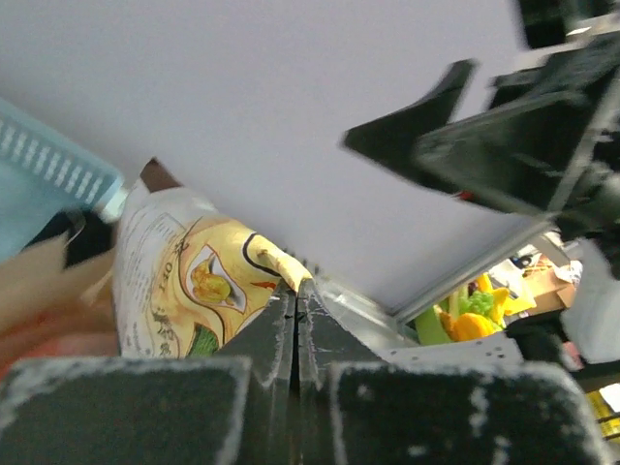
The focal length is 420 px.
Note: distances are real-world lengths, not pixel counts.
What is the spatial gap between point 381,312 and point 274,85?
52.0cm

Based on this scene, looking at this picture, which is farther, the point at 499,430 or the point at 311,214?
the point at 311,214

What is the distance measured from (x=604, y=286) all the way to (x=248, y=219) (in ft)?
1.79

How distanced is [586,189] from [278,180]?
493 millimetres

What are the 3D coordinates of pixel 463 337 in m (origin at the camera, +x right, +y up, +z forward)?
(0.312, -0.214, 0.853)

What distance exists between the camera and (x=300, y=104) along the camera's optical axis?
2.029 ft

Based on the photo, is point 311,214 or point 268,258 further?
point 311,214

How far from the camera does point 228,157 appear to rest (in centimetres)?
68.1

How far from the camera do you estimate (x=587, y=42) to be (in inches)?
8.76

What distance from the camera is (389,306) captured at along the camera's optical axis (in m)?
0.91

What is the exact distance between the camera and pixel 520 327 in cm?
52.8

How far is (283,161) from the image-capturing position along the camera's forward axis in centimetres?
68.3

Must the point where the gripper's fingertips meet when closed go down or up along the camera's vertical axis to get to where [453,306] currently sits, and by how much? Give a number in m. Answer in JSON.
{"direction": "down", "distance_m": 0.137}

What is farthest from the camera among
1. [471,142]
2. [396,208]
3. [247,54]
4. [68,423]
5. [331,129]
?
[396,208]

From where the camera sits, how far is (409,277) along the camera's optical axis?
0.86m

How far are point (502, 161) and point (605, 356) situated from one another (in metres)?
0.37

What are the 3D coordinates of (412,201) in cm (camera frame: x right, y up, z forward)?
(17.7, 5.5, 72.9)

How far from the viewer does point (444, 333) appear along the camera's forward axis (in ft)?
2.81

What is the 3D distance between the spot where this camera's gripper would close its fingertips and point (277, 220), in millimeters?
621

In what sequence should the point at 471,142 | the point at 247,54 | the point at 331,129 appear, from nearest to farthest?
the point at 471,142, the point at 247,54, the point at 331,129

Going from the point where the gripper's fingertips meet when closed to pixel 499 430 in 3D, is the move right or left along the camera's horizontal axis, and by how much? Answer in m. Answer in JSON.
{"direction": "right", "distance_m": 0.019}

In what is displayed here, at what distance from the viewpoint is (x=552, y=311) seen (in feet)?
1.75

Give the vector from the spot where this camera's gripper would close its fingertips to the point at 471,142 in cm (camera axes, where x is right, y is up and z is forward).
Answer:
(8.5, 6.4, 6.0)

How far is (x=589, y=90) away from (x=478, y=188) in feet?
0.24

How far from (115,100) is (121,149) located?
0.279 feet

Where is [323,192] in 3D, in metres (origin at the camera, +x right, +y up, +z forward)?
(0.022, 0.069, 0.722)

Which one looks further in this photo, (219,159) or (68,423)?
(219,159)
